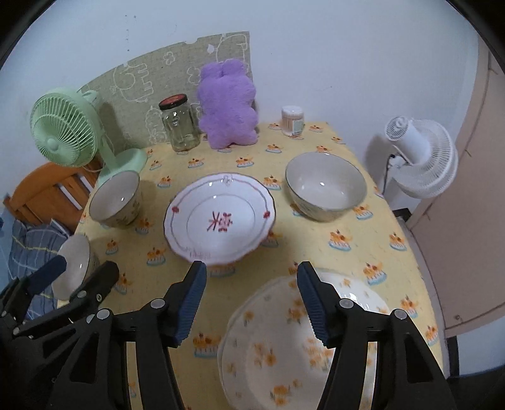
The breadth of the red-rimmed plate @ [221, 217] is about 17 cm.
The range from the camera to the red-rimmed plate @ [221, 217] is 32 cm.
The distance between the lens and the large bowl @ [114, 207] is 33 cm.
